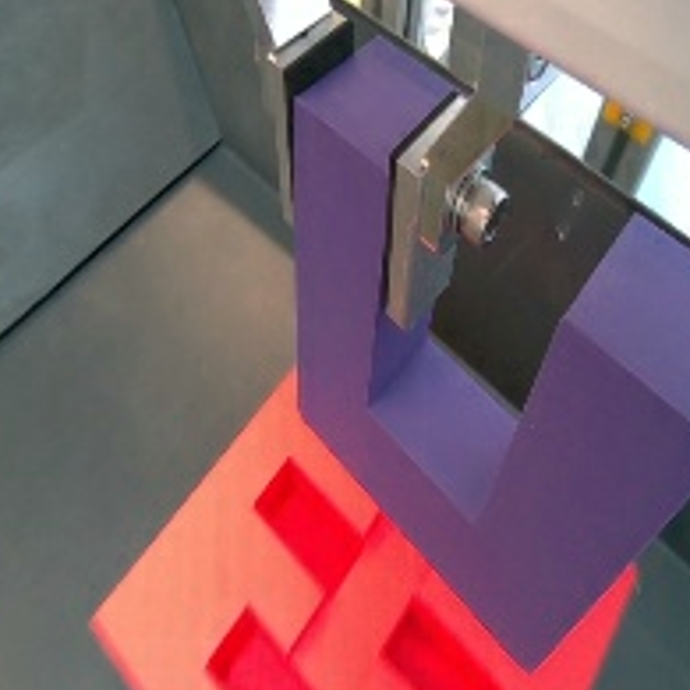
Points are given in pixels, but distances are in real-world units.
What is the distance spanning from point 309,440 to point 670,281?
27.6 centimetres

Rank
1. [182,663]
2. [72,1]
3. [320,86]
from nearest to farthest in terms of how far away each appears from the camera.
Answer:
[320,86] → [182,663] → [72,1]

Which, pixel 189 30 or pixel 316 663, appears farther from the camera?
pixel 189 30

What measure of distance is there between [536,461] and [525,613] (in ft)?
0.164

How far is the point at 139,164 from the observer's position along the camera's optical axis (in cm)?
50.8

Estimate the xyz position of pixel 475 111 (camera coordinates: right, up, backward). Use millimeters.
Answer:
(27, 37, -117)

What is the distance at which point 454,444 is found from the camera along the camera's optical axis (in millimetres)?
168

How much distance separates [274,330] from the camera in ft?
1.515

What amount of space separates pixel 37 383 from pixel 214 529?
0.662ft

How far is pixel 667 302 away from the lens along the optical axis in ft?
0.338

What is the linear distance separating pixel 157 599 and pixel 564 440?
26.9 centimetres

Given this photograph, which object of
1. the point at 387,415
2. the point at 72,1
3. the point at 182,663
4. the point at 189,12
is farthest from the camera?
the point at 189,12

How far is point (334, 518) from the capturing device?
35.8cm

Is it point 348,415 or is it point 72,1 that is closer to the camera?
point 348,415

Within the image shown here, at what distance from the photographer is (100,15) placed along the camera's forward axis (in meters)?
0.490

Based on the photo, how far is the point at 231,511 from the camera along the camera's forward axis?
34.0 cm

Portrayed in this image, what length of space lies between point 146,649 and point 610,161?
0.364m

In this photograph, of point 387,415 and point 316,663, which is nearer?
point 387,415

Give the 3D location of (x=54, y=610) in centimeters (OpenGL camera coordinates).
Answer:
(-19.4, -13.3, -36.1)

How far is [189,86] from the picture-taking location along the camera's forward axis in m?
0.534

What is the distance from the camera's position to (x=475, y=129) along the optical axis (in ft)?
0.379

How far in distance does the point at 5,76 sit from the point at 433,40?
0.355 meters

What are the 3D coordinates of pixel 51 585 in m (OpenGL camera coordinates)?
(-0.200, -0.123, -0.367)
